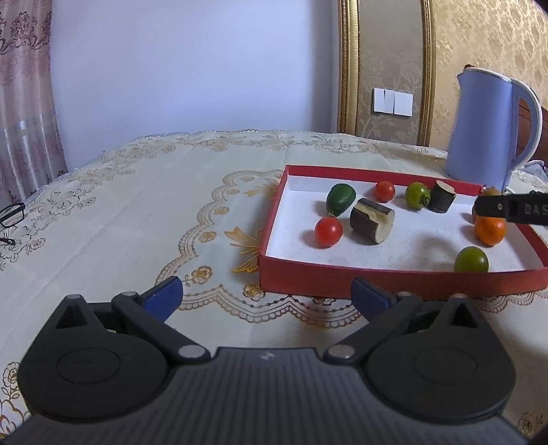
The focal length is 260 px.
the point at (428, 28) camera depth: 25.1 inches
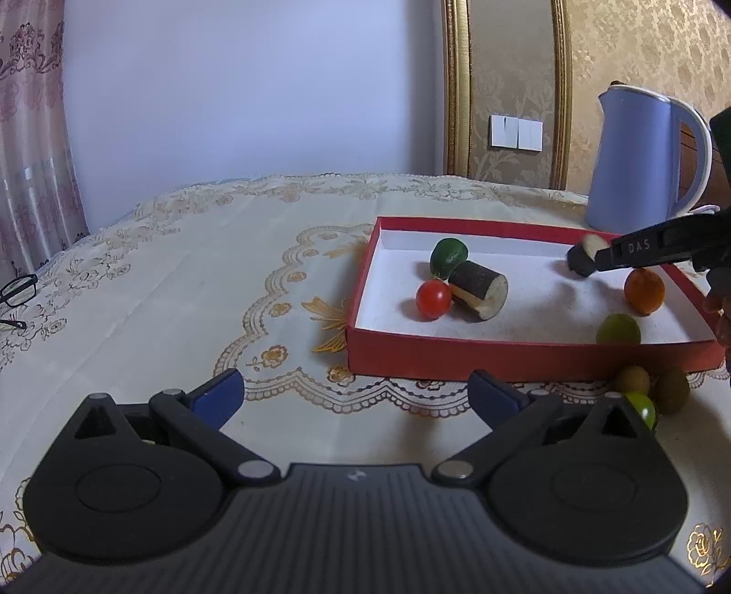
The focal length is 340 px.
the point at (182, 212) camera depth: 20.8 inches
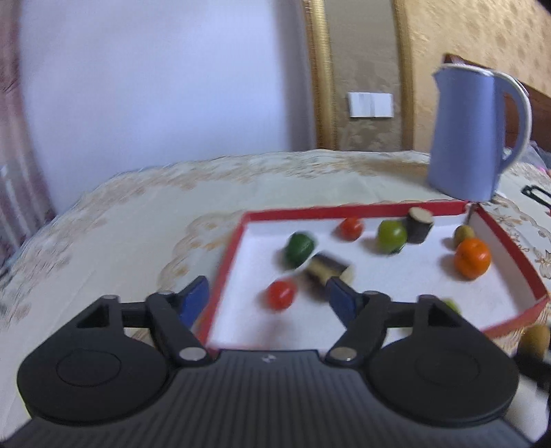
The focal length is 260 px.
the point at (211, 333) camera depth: 7.1 inches
